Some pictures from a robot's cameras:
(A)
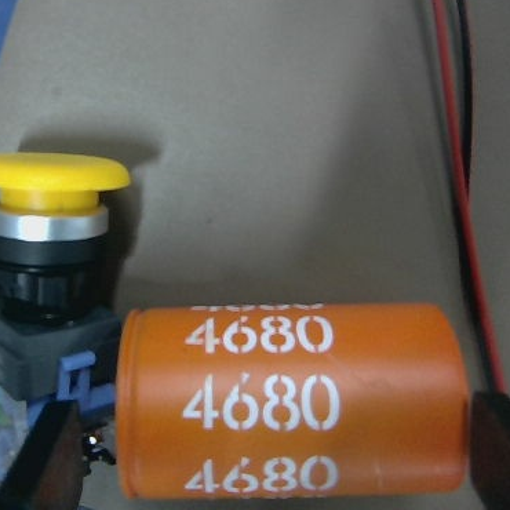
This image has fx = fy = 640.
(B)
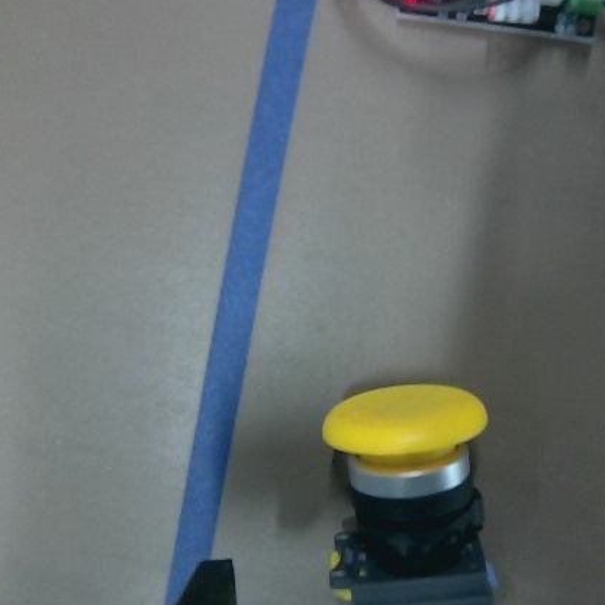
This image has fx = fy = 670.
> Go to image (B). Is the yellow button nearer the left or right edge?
right
